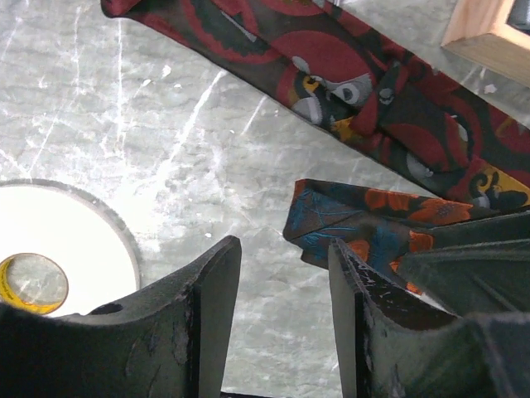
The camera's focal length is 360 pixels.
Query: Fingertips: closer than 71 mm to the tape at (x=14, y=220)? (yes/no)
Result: No.
